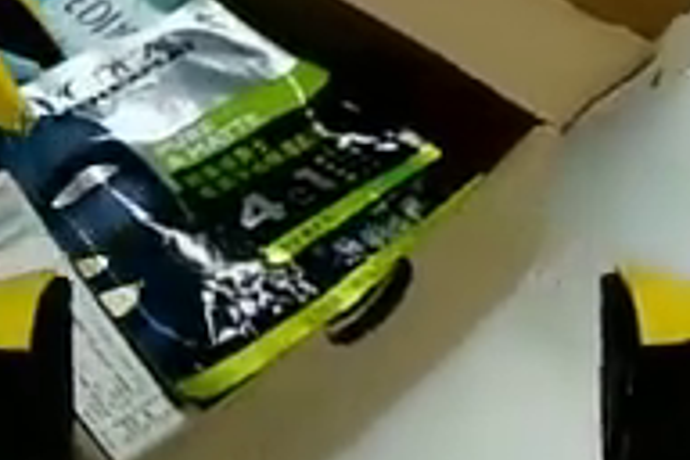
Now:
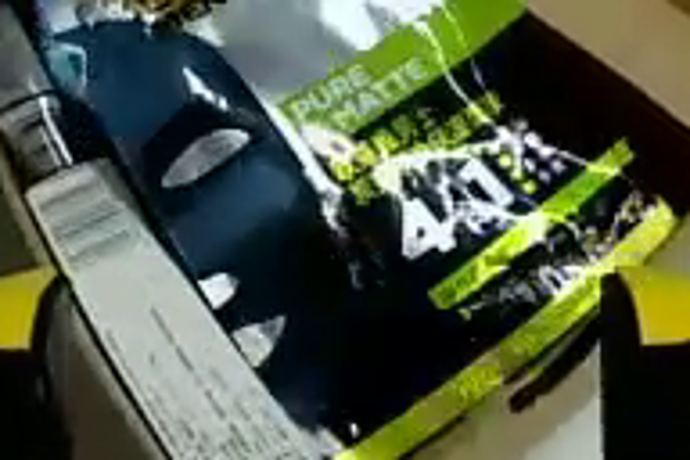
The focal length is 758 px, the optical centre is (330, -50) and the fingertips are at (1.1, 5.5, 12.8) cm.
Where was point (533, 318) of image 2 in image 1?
[356, 270]
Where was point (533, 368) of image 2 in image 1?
[358, 308]
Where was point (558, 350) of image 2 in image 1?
[378, 293]
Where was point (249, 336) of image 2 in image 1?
[116, 296]
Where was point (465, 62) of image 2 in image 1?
[317, 92]
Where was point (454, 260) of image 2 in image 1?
[286, 226]
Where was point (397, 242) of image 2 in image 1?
[237, 219]
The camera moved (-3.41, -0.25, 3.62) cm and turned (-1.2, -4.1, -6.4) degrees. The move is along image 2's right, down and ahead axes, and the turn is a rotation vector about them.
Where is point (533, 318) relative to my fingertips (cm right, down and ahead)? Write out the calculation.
In image 1: (356, 270)
Lens distortion: too large to triangulate
Estimated depth ~ 15.8 cm
Right of the camera ~ 4.8 cm
Down from the camera ~ 8.6 cm
Offset = (right, down, depth) - fingertips = (4.8, 8.6, 15.8) - (1.1, 5.5, 12.8) = (3.7, 3.1, 3.0) cm
Between the fingers? no
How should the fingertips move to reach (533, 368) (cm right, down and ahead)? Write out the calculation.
In image 1: (358, 308)
Lens distortion: too large to triangulate
Estimated depth ~ 14.7 cm
Right of the camera ~ 4.6 cm
Down from the camera ~ 9.4 cm
Offset = (right, down, depth) - fingertips = (4.6, 9.4, 14.7) - (1.1, 5.5, 12.8) = (3.5, 3.9, 1.9) cm
Between the fingers? no
